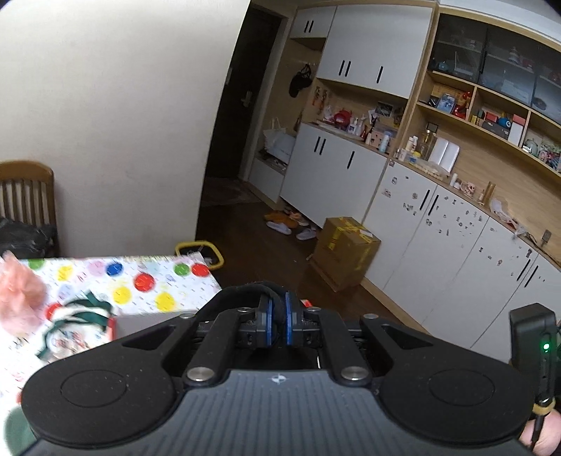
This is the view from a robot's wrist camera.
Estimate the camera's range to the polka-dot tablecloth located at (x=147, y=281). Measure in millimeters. About 461 mm
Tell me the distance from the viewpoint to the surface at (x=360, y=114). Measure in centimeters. About 218.5 cm
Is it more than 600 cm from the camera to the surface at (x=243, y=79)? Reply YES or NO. NO
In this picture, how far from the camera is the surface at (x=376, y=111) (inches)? About 81.0 in
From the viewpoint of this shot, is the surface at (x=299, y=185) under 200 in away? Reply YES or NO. YES
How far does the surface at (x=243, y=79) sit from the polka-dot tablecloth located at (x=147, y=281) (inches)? About 108.0 in
